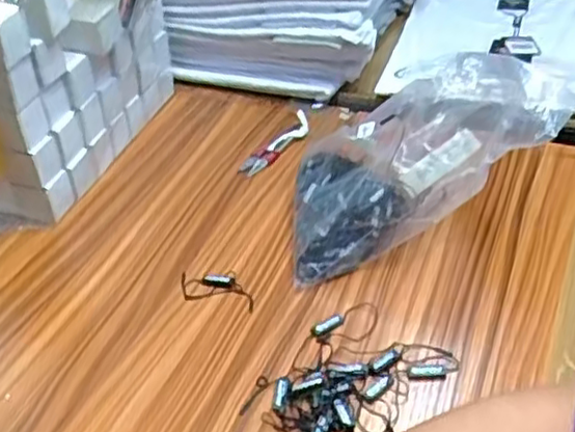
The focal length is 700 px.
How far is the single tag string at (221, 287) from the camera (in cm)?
60.9
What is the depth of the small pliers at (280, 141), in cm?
78.2
